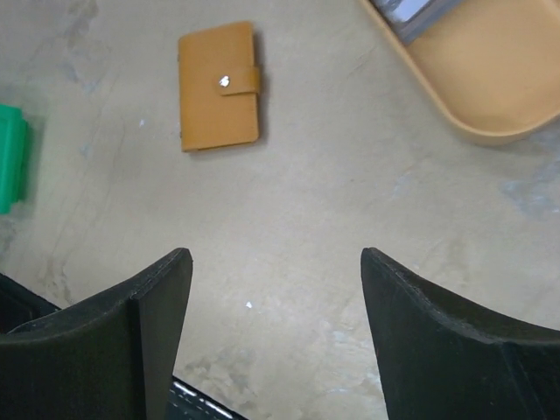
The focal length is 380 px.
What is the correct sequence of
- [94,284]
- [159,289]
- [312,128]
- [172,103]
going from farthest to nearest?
[94,284], [172,103], [312,128], [159,289]

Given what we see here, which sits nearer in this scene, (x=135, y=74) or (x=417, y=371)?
(x=417, y=371)

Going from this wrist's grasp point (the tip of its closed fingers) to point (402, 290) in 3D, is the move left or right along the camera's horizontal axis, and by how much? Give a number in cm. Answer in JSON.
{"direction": "right", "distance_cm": 3.4}

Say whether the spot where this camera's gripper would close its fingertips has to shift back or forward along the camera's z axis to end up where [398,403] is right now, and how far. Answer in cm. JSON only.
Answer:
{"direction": "back", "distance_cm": 4.8}

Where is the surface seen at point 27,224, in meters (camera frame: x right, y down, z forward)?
(-0.302, 0.017, 0.449)

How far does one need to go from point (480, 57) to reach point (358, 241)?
6.08 inches

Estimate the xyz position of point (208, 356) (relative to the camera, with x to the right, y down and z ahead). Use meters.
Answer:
(-0.066, 0.135, 0.346)

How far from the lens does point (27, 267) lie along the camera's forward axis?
44.8 centimetres

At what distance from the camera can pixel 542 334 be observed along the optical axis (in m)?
0.065

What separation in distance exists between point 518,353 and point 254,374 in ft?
1.012

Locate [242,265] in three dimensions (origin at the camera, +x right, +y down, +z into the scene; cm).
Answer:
(-3.3, 4.9, 33.4)

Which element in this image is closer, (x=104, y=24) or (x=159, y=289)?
(x=159, y=289)

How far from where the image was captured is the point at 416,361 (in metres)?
0.088

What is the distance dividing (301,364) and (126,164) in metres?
0.260

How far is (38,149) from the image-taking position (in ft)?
1.454

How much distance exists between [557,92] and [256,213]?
231 mm

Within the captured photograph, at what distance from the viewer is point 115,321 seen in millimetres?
80

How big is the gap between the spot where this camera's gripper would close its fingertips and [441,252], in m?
0.170

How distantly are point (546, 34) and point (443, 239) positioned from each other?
148mm

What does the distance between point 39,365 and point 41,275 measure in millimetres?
457

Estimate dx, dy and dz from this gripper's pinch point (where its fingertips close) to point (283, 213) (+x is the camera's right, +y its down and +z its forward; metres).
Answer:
(0.004, -0.014, 0.171)

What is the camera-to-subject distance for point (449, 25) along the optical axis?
0.271 meters

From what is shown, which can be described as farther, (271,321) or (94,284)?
(94,284)

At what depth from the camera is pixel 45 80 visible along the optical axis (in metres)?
0.442

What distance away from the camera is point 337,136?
304 millimetres

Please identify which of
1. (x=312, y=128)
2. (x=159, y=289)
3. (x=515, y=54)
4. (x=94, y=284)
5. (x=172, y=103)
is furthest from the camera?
(x=94, y=284)

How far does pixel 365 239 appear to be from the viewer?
0.293 meters
